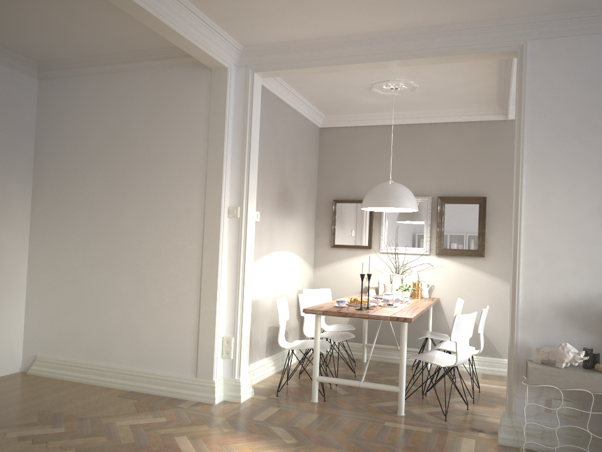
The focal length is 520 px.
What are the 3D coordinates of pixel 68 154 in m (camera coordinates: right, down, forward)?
(-2.07, -0.71, 4.64)

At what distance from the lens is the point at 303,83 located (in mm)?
4962

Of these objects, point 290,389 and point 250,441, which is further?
point 290,389

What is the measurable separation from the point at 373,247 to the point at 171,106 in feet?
9.13

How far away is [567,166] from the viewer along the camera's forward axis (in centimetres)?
336

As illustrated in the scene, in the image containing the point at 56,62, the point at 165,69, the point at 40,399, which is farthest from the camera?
the point at 56,62

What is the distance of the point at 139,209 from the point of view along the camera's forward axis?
435 centimetres

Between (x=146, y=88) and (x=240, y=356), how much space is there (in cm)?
235

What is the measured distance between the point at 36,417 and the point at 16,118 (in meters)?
2.60

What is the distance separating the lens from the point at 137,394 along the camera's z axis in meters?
4.16

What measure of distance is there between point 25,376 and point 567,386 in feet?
14.0

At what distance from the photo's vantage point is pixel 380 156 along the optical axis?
596cm

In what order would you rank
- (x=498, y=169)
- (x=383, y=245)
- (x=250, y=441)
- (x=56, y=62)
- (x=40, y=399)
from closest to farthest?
(x=250, y=441), (x=40, y=399), (x=56, y=62), (x=498, y=169), (x=383, y=245)

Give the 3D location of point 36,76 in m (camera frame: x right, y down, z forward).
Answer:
(-2.42, -1.44, 4.77)

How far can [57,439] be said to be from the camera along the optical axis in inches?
124

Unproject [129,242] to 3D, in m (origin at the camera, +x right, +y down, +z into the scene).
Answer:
(-1.44, 0.07, 4.37)

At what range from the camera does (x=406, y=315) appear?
397 centimetres

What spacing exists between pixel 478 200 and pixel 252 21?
10.3 feet

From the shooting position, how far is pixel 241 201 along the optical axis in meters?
4.16

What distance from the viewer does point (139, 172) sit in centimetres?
437

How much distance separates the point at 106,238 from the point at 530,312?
3.37 m

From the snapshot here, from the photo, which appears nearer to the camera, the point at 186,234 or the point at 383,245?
the point at 186,234

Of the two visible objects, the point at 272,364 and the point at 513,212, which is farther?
the point at 272,364
